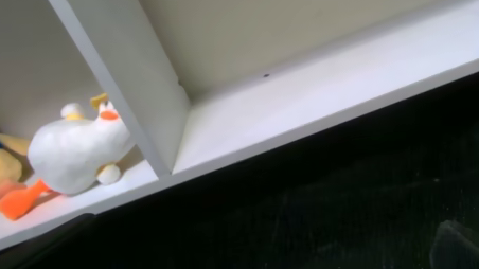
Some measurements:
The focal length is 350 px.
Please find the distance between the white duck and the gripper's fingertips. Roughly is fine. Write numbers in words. Thirty centimetres
